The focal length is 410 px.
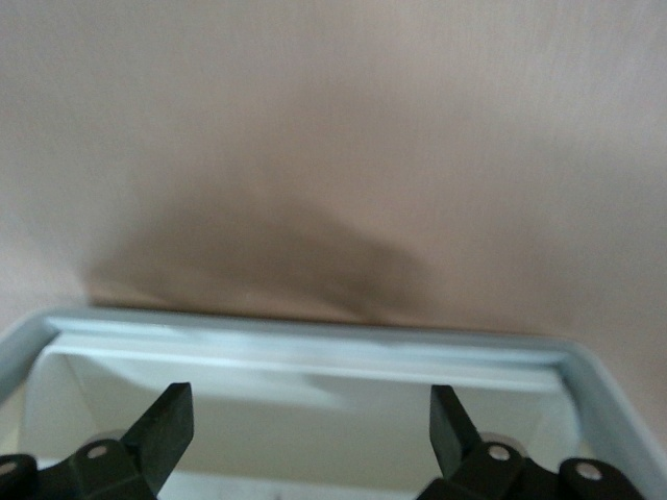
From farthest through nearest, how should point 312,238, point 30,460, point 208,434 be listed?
point 208,434
point 312,238
point 30,460

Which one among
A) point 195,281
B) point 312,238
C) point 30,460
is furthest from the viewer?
point 195,281

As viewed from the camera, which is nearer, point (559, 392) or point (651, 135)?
point (651, 135)

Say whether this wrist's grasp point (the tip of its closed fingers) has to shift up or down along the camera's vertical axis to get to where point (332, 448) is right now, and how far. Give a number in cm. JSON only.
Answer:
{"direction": "down", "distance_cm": 5.1}

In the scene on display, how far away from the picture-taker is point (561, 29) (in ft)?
0.434

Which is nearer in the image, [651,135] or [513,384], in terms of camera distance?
[651,135]

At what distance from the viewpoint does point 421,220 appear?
17.3cm

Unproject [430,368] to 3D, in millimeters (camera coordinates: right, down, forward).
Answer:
(45, 54, 191)

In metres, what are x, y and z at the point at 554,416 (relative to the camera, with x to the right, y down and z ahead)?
(0.103, 0.076, 0.188)

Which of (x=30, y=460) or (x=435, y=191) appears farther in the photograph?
(x=435, y=191)

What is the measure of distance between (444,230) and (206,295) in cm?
12.4

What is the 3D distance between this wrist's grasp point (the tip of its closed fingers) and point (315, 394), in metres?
0.049

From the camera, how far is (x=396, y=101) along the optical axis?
15.0cm

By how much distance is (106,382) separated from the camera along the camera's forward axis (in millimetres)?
211

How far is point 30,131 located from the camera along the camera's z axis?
0.573 feet

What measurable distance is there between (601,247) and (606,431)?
7.5cm

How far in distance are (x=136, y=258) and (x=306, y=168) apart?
0.103 meters

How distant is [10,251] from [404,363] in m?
0.212

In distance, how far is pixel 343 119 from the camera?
0.512 ft

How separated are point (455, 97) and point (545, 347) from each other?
0.124 metres

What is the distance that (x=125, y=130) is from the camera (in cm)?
16.9

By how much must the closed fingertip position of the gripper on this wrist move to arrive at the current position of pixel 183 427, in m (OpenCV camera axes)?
(-0.044, 0.000, -0.021)

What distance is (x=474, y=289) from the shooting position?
0.188 meters

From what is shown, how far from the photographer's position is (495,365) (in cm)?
19.2

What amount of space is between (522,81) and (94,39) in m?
0.160

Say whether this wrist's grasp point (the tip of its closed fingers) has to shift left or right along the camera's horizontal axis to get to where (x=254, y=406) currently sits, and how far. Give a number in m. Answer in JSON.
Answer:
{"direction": "left", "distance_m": 0.034}

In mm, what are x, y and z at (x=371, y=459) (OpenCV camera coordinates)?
(21, 122, 239)
